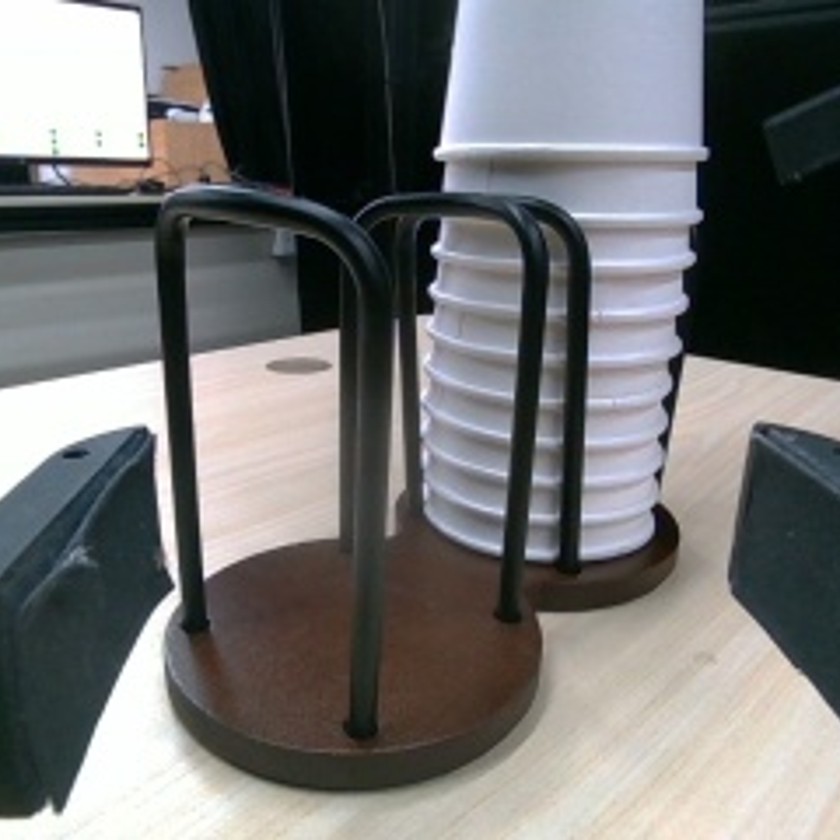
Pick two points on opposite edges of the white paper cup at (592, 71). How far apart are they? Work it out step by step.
Real size ≈ 7.4 cm
Endpoints: (453, 71), (701, 71)
Apparent size = 701 − 453 = 248 px
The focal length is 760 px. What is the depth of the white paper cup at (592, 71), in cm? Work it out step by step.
Distance = focal length × real size / apparent size = 760 × 7.4 / 248 = 22.7 cm
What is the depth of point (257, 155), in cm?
144.1
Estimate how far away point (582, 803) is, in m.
0.173
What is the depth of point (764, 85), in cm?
79.1
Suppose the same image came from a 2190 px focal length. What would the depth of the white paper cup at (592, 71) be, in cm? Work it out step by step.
Distance = focal length × real size / apparent size = 2190 × 7.4 / 248 = 65.3 cm
